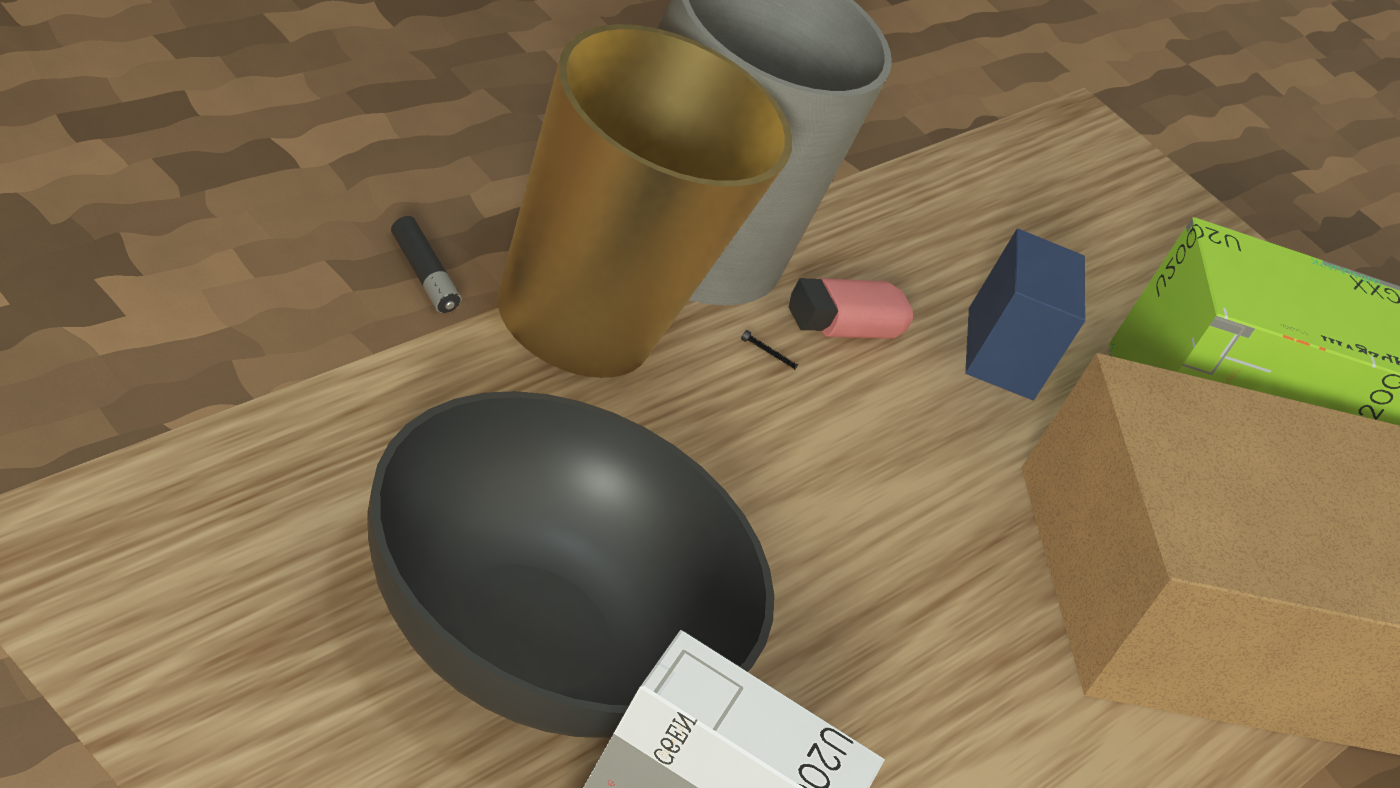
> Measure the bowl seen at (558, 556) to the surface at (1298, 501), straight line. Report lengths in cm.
28.9
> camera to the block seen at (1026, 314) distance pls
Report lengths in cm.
101.4
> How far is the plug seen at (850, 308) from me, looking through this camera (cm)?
101.0
